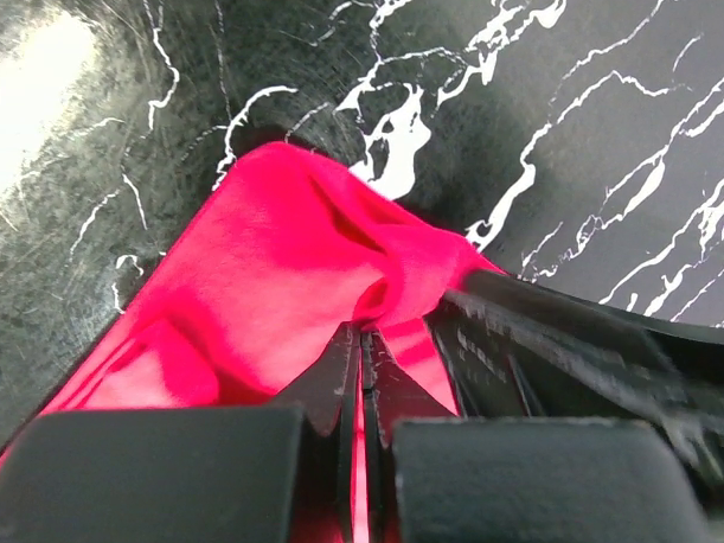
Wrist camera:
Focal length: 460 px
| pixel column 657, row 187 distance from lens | 21.3 centimetres |
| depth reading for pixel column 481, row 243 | 19.1 centimetres |
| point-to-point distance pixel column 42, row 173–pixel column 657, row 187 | 24.3 centimetres |
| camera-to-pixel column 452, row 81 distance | 15.9 centimetres |
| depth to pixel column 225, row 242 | 15.1 centimetres |
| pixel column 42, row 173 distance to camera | 13.0 centimetres |
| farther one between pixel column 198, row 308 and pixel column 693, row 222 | pixel column 693, row 222 |
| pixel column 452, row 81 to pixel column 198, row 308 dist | 11.6 centimetres |
